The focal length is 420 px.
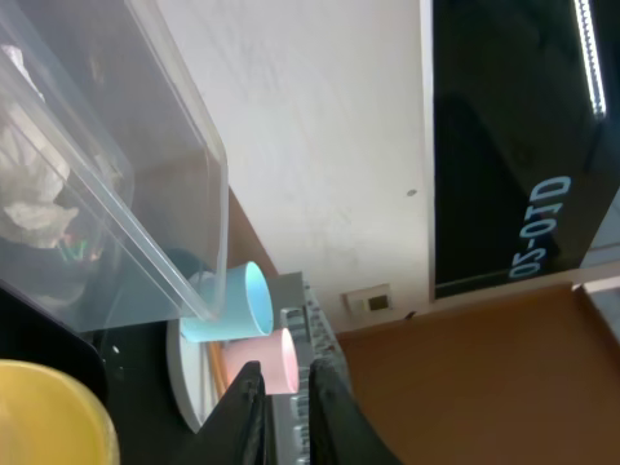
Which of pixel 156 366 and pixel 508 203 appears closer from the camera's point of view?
pixel 156 366

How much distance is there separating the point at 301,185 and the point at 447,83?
1.006ft

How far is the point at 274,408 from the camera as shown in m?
0.580

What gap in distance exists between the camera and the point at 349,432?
0.063m

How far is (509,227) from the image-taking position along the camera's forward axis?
105.3 centimetres

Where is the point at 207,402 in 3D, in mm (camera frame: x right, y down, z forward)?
(-109, 181, 440)

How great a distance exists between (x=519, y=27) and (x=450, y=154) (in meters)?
0.241

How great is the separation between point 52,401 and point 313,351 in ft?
1.586

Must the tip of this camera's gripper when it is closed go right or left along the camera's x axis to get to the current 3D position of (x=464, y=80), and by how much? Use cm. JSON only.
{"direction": "right", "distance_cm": 25.8}

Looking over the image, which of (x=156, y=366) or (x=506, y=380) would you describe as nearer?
(x=156, y=366)

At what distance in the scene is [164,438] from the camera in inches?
13.83

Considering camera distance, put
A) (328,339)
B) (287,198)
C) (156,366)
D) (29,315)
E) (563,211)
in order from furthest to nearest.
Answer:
(563,211) > (328,339) > (287,198) > (156,366) > (29,315)

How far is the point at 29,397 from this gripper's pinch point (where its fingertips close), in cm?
14.3

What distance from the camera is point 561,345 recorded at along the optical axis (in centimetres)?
113.4

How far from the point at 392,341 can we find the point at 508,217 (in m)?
0.482

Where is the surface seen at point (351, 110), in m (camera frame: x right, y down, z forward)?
(0.068, -0.200, 0.691)

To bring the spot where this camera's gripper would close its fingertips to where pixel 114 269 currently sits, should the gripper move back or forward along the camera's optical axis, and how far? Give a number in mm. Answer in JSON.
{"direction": "forward", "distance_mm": 118}

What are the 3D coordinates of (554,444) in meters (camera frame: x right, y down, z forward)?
(0.570, 0.495, 0.994)

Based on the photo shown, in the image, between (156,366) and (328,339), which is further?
(328,339)

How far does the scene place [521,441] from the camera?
101.4 cm

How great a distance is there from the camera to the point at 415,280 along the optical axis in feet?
3.787

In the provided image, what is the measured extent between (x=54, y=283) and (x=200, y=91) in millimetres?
464

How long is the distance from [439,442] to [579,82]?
0.849 metres

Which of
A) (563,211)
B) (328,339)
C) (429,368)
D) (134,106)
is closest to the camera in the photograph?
(134,106)

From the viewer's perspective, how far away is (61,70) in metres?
0.313

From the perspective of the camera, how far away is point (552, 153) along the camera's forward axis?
872mm

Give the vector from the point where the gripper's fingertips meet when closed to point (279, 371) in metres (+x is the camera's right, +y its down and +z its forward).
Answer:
(-0.028, 0.119, 0.366)
